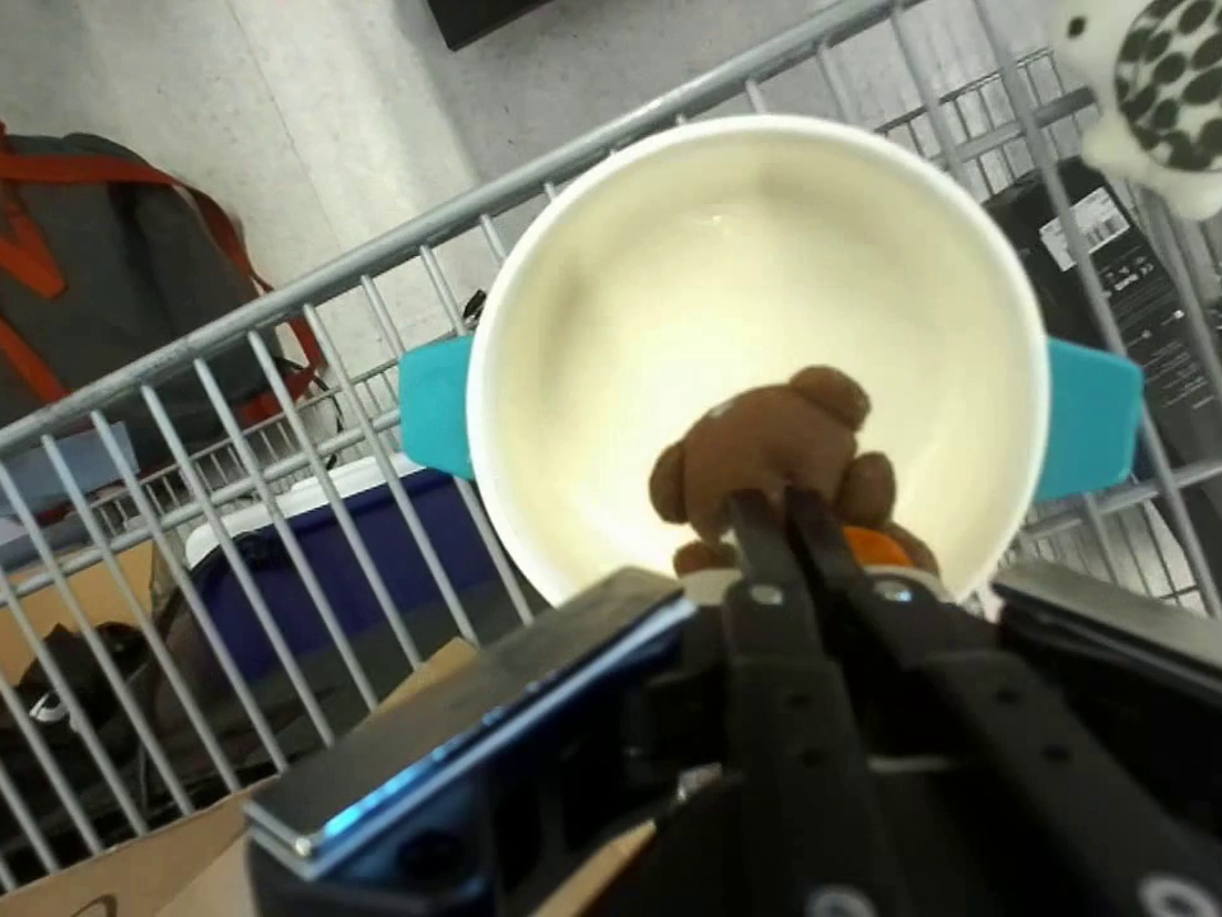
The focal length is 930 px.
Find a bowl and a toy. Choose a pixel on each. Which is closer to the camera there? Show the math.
Bowl: pixel (722, 256), depth ≈ 22.5 cm
Toy: pixel (766, 438), depth ≈ 17.7 cm
Compare the depths: 17.7 < 22.5
Closer: toy
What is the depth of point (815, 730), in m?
0.089
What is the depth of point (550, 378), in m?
0.233
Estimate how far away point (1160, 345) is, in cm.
69.4
